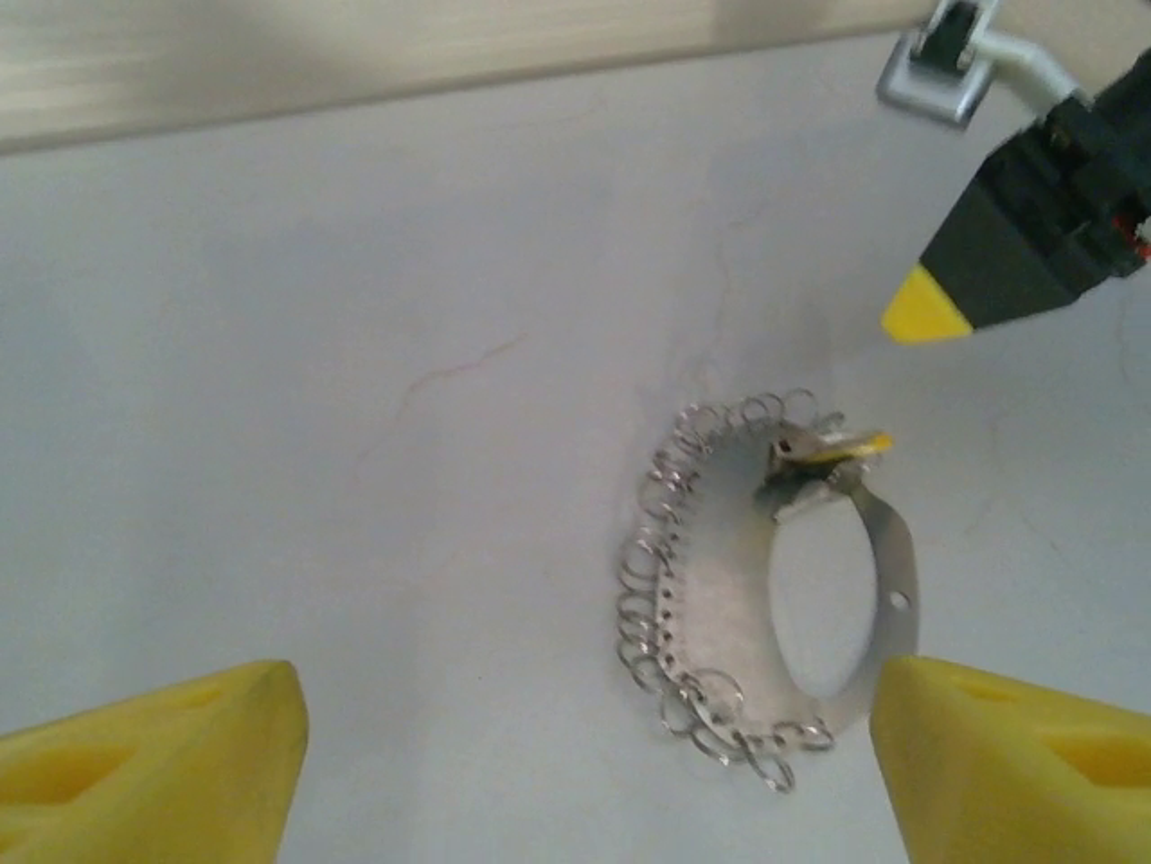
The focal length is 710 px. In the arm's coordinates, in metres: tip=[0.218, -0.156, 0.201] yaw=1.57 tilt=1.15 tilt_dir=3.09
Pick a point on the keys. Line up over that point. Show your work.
Keys: pixel (819, 452)
Where the gripper would land: below the image
Offset right in the image ≈ 0.135 m
Offset up in the image ≈ 0.183 m
Image right, in the arm's axes = (cos(yaw), sin(yaw)) = (cos(1.57), sin(1.57)) = (0.001, 1.000)
Image up, in the arm's axes = (-sin(yaw), cos(yaw)) = (-1.000, 0.001)
Move = offset right × image right + offset up × image up = 0.135 × (0.001, 1.000) + 0.183 × (-1.000, 0.001) = (-0.183, 0.135) m
Target = tip + move = (0.218, -0.156) + (-0.183, 0.135) = (0.035, -0.021) m
Distance to move = √((-0.183)² + 0.135²) = 0.227 m
Lined up to begin with (within 0.02 m)? 0.227 ≥ 0.02, so no
